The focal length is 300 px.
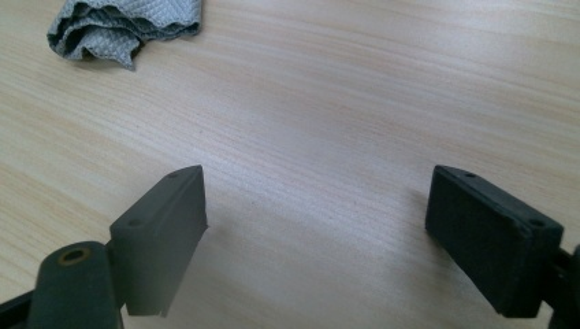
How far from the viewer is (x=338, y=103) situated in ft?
0.42

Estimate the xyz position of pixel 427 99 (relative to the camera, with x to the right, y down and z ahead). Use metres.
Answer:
(0.058, -0.027, 0.125)

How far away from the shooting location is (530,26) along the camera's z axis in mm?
137

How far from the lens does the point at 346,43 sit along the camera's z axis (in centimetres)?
14.1

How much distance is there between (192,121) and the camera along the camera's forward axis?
0.422 ft

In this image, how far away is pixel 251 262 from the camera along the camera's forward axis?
0.338ft

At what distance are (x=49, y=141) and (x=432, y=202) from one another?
154 millimetres

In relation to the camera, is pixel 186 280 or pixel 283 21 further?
pixel 283 21

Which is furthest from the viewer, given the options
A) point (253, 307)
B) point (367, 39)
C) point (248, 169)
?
point (367, 39)

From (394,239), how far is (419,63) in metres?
0.08

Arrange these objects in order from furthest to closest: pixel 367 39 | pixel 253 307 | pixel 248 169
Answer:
pixel 367 39
pixel 248 169
pixel 253 307

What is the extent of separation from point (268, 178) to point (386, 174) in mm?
45

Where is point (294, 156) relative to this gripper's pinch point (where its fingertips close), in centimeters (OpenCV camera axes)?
(-0.7, -0.9, 0.6)

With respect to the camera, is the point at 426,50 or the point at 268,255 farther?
the point at 426,50

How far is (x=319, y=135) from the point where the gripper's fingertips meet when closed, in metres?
0.02

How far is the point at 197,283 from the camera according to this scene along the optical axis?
0.10 metres

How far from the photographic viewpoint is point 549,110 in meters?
0.12

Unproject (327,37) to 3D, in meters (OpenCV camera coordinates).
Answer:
(0.018, -0.061, 0.143)

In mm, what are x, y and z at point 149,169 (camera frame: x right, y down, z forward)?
(-57, 2, 120)

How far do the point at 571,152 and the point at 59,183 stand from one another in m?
0.20

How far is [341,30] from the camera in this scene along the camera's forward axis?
0.14 metres

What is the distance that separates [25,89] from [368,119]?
16.2cm

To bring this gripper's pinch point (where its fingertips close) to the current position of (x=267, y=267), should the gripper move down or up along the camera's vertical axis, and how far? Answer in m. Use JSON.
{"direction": "down", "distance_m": 0.029}

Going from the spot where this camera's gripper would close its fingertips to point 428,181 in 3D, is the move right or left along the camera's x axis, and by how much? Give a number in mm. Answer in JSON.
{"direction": "right", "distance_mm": 43}

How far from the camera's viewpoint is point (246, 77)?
0.448ft

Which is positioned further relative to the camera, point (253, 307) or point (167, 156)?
point (167, 156)

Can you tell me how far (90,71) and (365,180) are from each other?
14.0 cm
